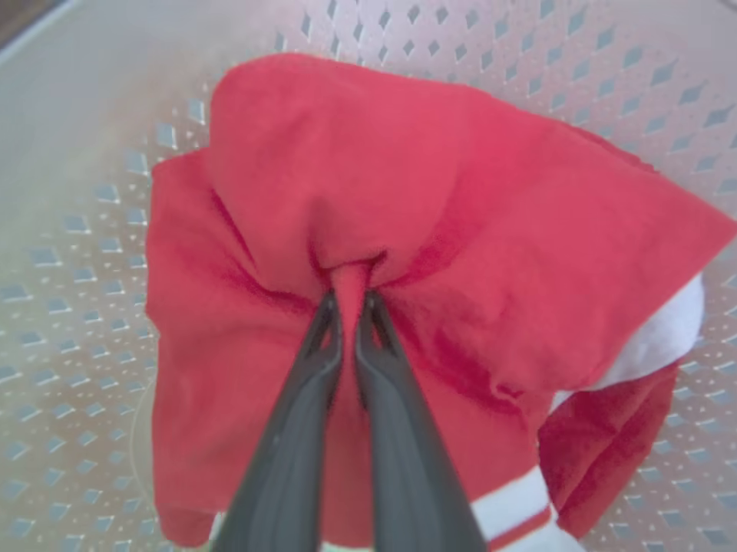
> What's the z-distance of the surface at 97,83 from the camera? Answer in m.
0.216 metres.
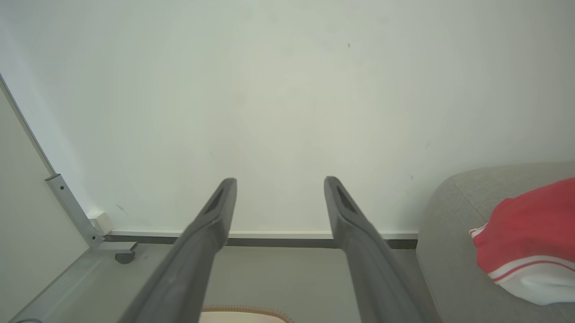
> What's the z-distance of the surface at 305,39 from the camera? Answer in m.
0.469 metres.
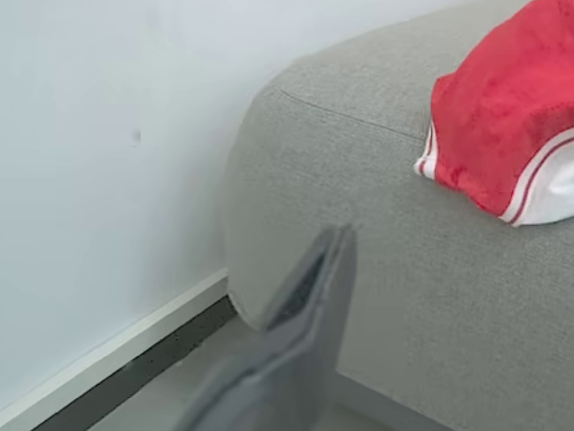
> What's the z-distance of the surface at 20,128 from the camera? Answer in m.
0.516 metres.
